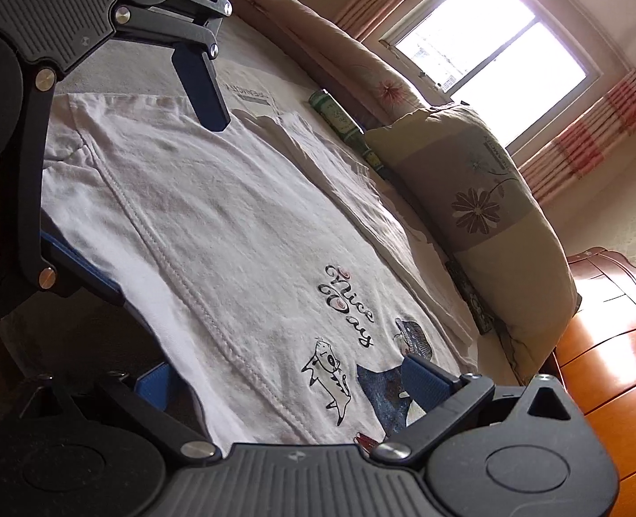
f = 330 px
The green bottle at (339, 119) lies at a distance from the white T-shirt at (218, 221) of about 0.526 m.
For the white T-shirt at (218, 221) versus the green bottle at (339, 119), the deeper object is the green bottle.
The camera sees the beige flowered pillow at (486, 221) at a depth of 0.635 m.
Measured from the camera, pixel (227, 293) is 0.193 m away.
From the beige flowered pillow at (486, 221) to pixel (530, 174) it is 1.978 m.
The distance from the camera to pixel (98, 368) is 0.120 m.
